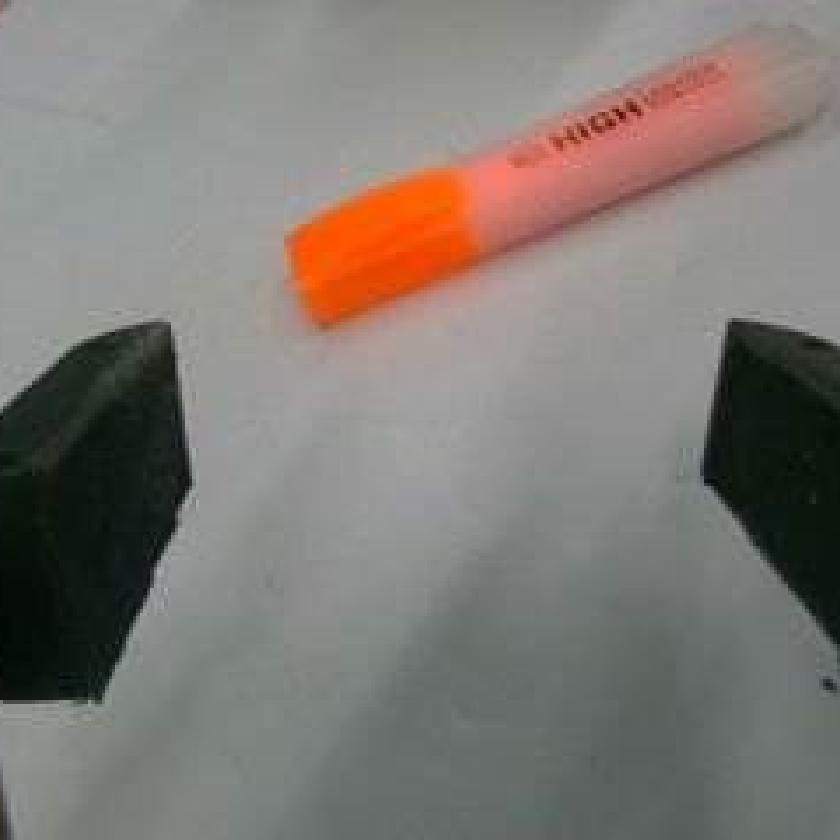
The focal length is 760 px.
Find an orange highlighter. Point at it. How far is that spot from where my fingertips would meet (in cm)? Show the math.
Where the fingertips would meet: at (443, 388), depth ~ 10.8 cm
Orange highlighter: at (561, 166), depth ~ 15.9 cm
Forward = object depth - fingertip depth = 15.9 - 10.8 = 5.1 cm
Right of the fingertips ~ 2.7 cm
Down from the fingertips ~ -4.9 cm
Straight-line distance = sqrt(forward**2 + right**2 + down**2) = sqrt(5.1**2 + 2.7**2 + (-4.9)**2) = 7.6 cm
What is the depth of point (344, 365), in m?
0.163
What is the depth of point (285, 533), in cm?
14.4
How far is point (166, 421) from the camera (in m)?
0.104
